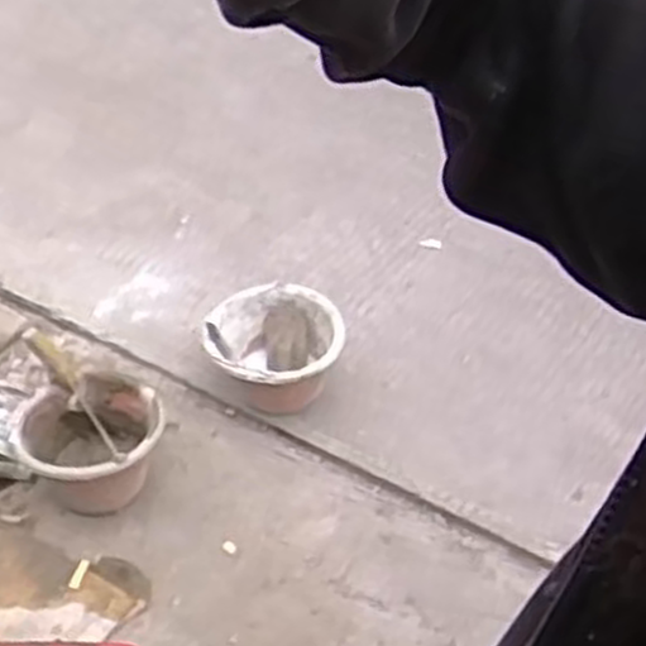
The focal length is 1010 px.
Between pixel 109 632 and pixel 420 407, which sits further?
pixel 420 407

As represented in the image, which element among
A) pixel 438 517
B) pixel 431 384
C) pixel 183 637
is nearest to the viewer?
pixel 183 637

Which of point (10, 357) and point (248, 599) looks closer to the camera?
point (248, 599)

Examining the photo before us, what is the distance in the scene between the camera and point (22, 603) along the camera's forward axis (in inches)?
60.09

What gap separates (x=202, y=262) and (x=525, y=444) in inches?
30.10

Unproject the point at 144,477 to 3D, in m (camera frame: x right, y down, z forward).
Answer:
(-0.296, 0.258, 1.699)

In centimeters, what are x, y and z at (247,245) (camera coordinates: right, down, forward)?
(-15.5, -15.7, 211.2)

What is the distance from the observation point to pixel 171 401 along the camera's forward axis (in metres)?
1.809

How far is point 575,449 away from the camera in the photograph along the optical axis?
1705 millimetres

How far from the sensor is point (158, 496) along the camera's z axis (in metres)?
1.681

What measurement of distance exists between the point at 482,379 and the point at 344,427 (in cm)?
25.8

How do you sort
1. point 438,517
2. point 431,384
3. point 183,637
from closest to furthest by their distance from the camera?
point 183,637 < point 438,517 < point 431,384

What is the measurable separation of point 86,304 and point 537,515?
934mm

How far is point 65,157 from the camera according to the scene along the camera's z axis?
2173 mm

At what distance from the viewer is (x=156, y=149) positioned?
6.639 feet

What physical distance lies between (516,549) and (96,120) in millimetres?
1206

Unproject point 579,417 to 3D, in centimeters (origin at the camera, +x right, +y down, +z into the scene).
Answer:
(43.9, 16.2, 170.7)

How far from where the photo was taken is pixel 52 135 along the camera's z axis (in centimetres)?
214.2

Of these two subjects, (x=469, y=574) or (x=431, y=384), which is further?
(x=431, y=384)

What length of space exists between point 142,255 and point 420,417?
25.87 inches

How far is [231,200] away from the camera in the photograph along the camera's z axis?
2083 millimetres

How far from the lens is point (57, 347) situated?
76.99 inches

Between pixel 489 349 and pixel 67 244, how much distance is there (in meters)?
0.861
